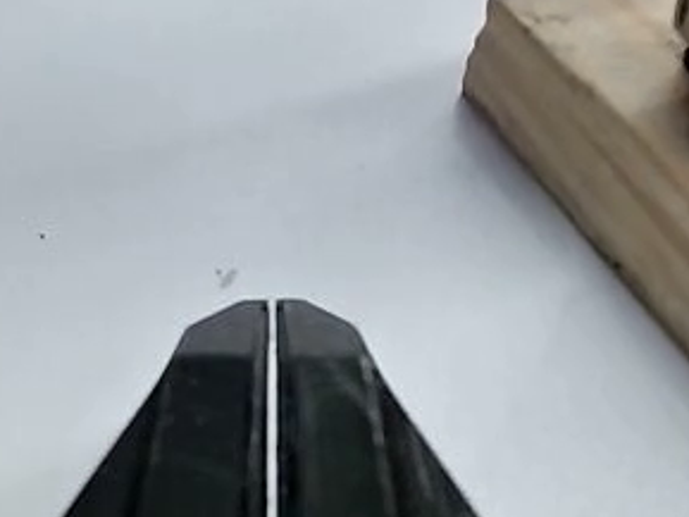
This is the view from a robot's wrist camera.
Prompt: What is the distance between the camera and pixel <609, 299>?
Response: Approx. 0.144 m.

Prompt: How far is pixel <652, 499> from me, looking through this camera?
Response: Approx. 0.124 m.

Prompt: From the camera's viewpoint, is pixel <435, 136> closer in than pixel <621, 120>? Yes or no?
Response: No.

